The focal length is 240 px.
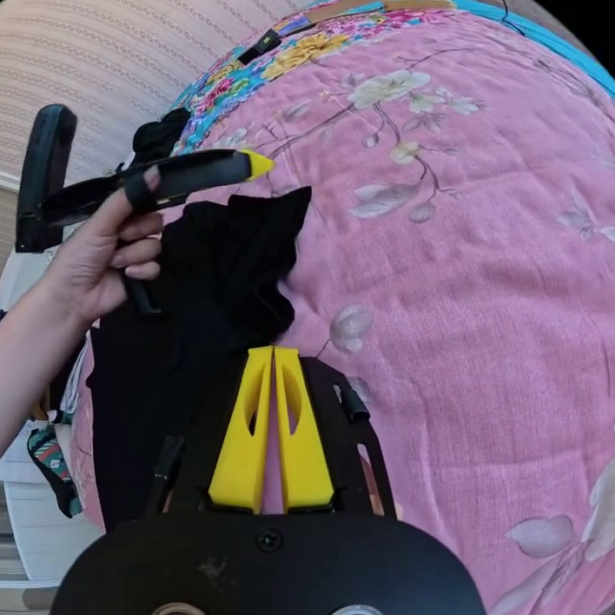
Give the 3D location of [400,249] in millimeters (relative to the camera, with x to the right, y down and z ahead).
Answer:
(68, -43, 172)

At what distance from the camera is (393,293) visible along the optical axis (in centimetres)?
16.4

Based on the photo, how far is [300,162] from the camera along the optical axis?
0.838ft

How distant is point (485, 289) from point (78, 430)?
0.953m

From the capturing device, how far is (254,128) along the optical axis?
13.33 inches

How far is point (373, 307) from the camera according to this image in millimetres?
168

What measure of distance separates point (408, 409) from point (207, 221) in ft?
0.995

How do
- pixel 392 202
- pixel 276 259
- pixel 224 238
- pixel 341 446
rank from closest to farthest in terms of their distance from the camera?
pixel 341 446 < pixel 392 202 < pixel 276 259 < pixel 224 238

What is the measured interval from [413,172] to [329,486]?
22.7 cm

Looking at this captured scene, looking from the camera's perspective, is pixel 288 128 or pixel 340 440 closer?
pixel 340 440

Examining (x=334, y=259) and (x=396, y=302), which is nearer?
(x=396, y=302)

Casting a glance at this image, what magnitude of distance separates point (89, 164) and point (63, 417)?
183.0 centimetres

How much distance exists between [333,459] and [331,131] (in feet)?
1.012

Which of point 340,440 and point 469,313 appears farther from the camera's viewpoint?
point 469,313

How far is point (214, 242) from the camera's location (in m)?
0.278

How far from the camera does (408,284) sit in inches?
6.34

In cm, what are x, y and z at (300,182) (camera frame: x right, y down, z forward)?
(-0.4, -13.4, 24.9)

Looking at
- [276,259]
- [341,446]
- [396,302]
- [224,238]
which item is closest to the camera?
[341,446]

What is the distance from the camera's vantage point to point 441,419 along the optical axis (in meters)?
0.125

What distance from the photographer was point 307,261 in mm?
214

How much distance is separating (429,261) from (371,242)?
1.89 inches

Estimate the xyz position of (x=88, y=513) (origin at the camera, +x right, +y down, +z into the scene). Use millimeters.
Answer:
(-679, 630, 366)

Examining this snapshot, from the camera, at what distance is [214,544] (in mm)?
32
